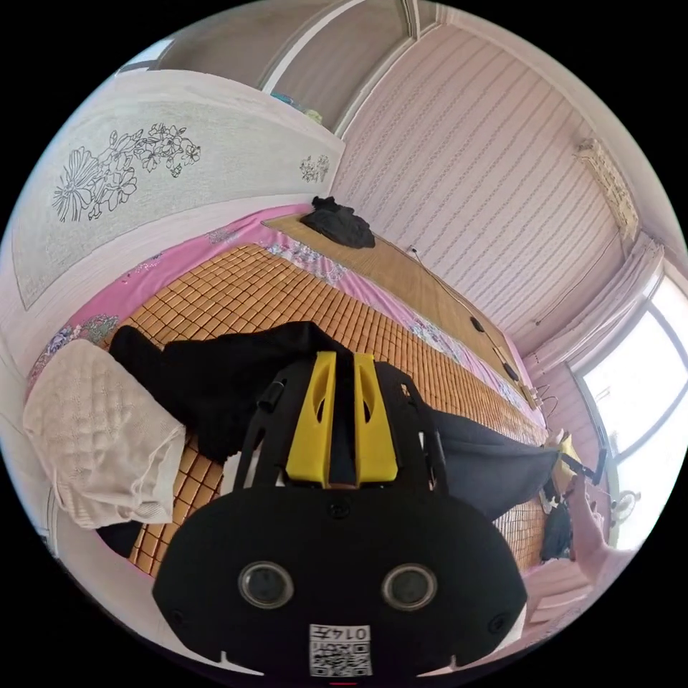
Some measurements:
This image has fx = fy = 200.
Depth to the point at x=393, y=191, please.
1.30 m
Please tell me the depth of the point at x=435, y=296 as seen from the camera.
1.24 m
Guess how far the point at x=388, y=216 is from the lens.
1.45 m
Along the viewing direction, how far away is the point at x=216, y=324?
0.41 m
